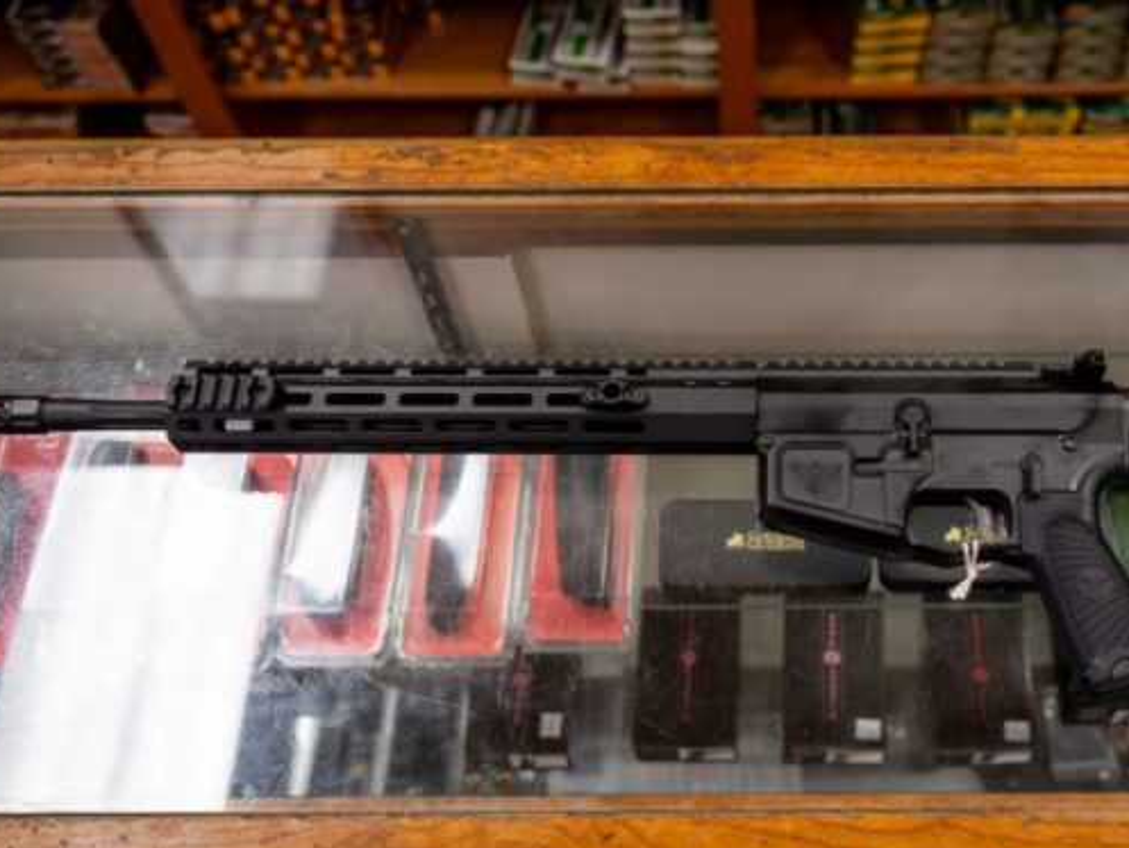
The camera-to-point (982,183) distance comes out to 0.948 meters.
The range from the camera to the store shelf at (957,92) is 1.447 meters.
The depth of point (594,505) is 0.957 meters.
